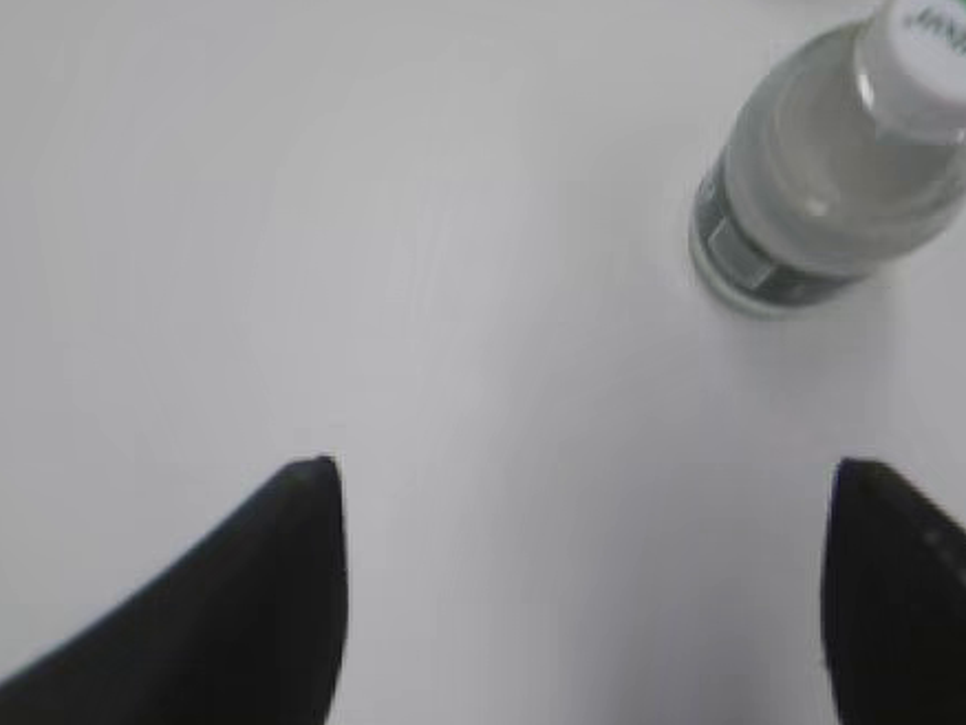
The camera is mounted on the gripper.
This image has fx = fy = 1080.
what in-plane offset gets the end effector aligned with the bottle @ (x=854, y=155) in the wrist cam view
(Unit: cm) Answer in JSON. Use signs: + is right and up.

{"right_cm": 6.1, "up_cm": 1.0}

Does the TCP fall short of the bottle @ (x=854, y=155) after 20cm along its heading? Answer in JSON.

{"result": false}

